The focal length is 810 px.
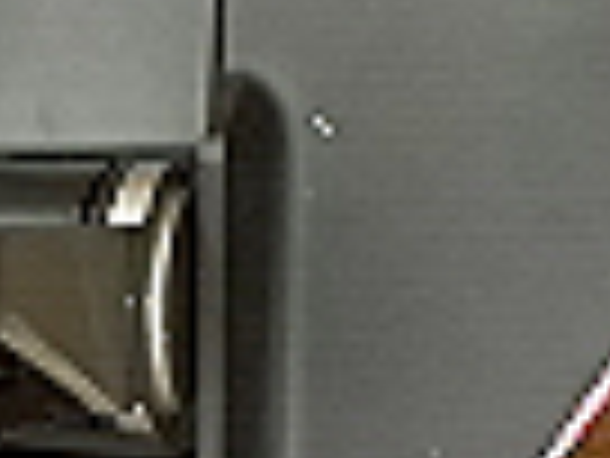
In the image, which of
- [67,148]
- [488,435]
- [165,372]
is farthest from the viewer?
[67,148]

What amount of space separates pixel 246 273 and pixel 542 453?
152 millimetres

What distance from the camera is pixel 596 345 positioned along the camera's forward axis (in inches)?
15.35

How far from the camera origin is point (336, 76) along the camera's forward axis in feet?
1.33

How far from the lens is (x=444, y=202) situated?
39.6cm

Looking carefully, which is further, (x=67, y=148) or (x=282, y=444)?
(x=67, y=148)

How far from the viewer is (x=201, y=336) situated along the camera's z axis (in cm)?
37.2

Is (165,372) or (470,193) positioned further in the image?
(470,193)

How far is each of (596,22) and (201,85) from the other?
0.622 ft

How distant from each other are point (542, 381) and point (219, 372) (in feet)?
0.47

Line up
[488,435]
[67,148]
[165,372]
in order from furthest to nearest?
[67,148] → [488,435] → [165,372]

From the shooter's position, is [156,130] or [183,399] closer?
[183,399]

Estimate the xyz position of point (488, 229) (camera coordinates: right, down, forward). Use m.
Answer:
(0.081, 0.000, 0.395)

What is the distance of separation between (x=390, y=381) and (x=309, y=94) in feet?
0.47

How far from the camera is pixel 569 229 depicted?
0.39 metres

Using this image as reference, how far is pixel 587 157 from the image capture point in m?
0.39

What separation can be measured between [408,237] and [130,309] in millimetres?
142

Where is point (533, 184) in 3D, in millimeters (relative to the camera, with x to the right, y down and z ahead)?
(100, -20, 395)

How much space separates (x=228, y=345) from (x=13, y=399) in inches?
5.74

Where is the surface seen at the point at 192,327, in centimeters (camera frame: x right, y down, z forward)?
(-5.1, 4.5, 37.0)

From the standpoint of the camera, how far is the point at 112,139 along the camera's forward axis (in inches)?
17.55

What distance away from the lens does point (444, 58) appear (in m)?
0.40

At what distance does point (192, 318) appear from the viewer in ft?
1.21
